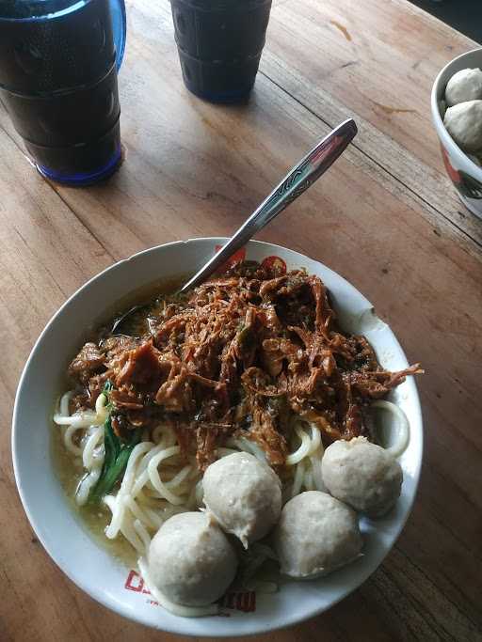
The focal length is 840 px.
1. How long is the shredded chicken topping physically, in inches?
6.8 inches
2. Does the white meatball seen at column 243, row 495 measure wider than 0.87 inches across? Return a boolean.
true
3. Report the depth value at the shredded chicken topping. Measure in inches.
16.3 inches
